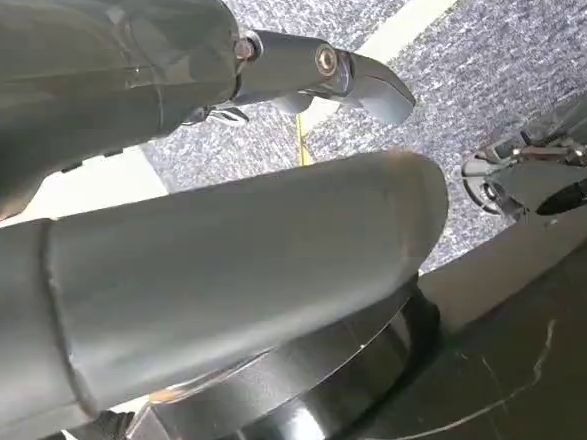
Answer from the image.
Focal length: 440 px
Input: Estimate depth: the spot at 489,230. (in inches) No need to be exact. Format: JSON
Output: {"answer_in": 23}
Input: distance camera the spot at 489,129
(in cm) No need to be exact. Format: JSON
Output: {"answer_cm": 55}
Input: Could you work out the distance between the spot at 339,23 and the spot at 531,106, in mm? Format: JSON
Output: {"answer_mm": 284}
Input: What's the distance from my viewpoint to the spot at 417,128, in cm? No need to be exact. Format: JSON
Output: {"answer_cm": 60}
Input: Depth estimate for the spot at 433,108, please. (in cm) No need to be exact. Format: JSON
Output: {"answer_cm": 58}
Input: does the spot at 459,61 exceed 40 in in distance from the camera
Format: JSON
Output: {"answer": false}
